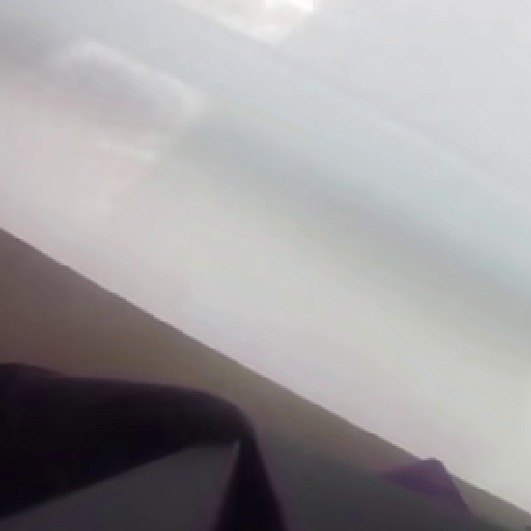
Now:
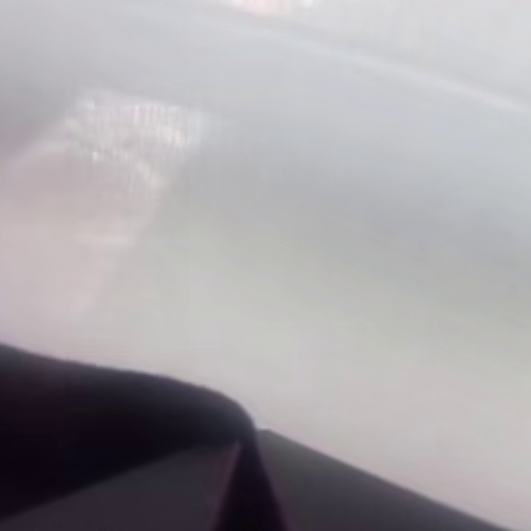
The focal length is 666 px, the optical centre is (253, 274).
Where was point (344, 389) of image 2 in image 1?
[327, 311]
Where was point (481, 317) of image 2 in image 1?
[412, 286]
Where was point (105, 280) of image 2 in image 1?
[201, 220]
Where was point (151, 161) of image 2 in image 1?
[246, 160]
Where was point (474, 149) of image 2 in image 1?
[422, 195]
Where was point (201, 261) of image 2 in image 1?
[261, 221]
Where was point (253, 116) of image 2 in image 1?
[308, 151]
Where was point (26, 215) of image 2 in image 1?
[161, 171]
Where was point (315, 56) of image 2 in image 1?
[348, 129]
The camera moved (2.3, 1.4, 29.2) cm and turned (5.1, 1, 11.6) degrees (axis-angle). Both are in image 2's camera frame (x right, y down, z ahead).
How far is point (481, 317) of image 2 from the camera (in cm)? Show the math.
Same point in image 1: (412, 286)
Lens distortion: too large to triangulate
Depth: about 37.0 cm
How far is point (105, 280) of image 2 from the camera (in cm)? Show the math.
Same point in image 1: (201, 220)
Lens distortion: small
Corrected for the turn = (201, 220) rotated by (-5.1, -1, -11.6) degrees = (186, 292)
Parallax in x = 186 - 105 = 81 px
Pixels from centre = 186 - 253 = -67 px
Depth = (focal length * move right - pixels from centre * move ahead) / parallax = (666 * 2.3 - (-67) * 29.2) / 81 = (1531.8 - (-1956.4)) / 81 = 3488.2 / 81 = 43.1 cm
